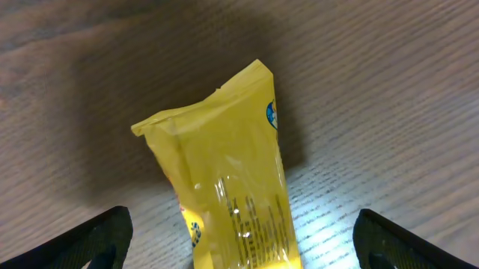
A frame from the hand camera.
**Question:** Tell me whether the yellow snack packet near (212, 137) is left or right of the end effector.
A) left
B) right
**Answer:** A) left

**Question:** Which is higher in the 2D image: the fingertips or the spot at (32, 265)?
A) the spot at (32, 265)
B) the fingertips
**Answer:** B) the fingertips

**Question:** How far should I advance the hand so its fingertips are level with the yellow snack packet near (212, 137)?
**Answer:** 0.012 metres

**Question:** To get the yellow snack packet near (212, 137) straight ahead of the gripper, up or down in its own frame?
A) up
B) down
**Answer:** A) up

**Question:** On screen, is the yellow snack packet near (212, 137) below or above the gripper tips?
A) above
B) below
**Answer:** A) above

